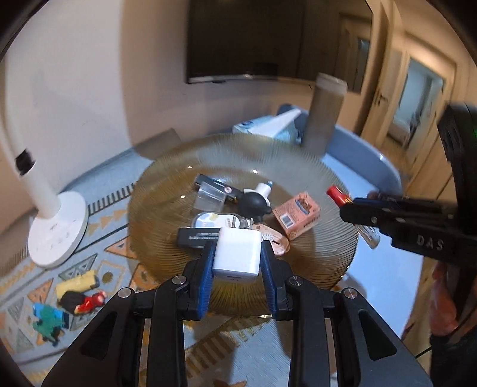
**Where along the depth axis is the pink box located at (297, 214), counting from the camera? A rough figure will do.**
approx. 23cm

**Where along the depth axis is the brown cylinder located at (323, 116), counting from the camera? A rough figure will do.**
approx. 34cm

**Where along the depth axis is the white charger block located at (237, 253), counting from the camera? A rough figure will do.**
approx. 10cm

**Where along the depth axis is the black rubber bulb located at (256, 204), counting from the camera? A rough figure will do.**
approx. 24cm

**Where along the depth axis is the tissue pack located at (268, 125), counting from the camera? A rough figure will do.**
approx. 35cm

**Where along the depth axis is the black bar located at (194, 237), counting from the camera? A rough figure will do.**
approx. 20cm

